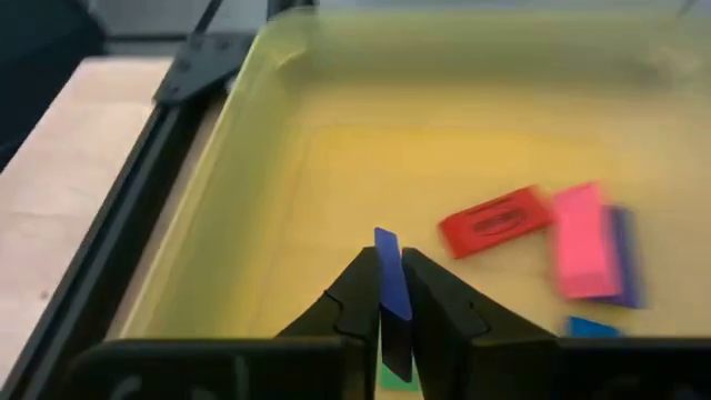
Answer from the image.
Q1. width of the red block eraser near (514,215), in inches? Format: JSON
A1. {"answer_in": 0.8}

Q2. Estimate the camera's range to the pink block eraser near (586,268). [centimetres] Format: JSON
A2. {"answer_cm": 15.4}

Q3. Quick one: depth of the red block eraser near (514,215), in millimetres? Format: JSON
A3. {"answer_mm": 173}

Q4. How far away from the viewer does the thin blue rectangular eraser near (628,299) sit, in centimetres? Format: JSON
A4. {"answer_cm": 15.0}

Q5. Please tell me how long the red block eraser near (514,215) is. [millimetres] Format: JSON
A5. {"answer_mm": 50}

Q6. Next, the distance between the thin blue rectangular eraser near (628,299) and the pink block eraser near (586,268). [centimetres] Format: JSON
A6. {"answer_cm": 2.0}

